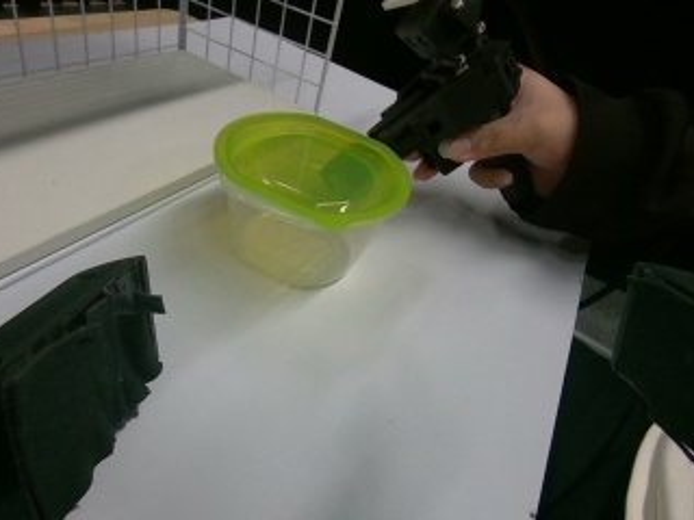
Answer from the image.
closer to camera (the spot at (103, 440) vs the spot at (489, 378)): spot at (103, 440)
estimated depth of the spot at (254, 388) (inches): 8.1
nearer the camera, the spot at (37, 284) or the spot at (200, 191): spot at (37, 284)
